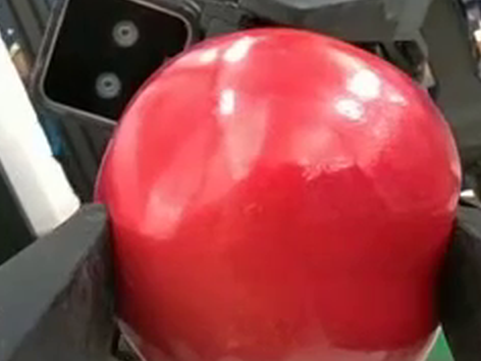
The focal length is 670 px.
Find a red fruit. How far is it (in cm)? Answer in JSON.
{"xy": [280, 180], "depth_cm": 8.8}
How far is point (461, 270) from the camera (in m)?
0.094
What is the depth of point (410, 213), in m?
0.093
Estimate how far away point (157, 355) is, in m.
0.098
